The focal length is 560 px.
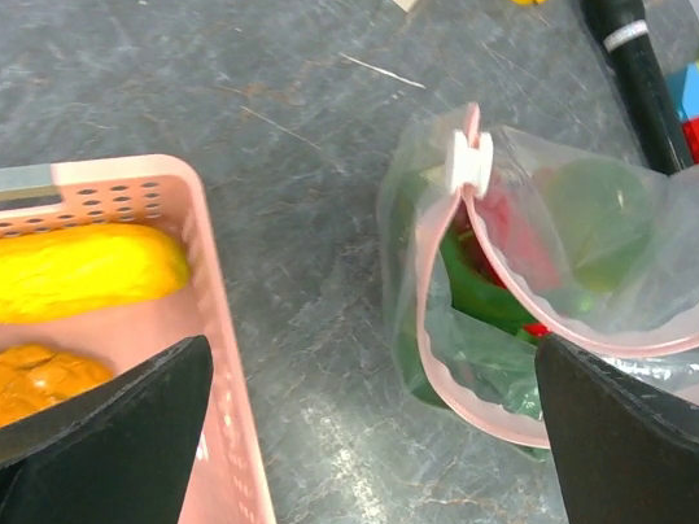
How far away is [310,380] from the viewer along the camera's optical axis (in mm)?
371

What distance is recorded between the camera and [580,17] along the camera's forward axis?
50.9 cm

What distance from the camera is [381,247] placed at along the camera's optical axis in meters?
0.384

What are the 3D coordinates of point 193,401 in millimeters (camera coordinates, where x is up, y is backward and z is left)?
(-33, -135, 37)

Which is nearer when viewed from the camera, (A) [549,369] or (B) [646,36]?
(A) [549,369]

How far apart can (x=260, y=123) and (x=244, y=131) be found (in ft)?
0.041

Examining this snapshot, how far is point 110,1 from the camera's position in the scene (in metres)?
0.378

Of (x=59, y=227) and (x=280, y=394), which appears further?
(x=280, y=394)

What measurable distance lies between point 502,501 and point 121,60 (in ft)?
1.312

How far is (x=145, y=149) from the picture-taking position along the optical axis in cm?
36.7

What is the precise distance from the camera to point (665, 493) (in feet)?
0.260

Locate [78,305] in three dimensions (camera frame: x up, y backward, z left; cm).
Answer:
(-2.3, -30.4, 14.3)

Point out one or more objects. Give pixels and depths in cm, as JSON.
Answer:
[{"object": "basket", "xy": [212, 293], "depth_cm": 28.7}]

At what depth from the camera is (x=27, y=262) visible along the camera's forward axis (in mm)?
292

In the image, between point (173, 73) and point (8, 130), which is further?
point (173, 73)

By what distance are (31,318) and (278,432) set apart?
0.511 feet

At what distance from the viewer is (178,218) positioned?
0.324m

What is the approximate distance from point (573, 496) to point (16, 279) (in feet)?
0.916
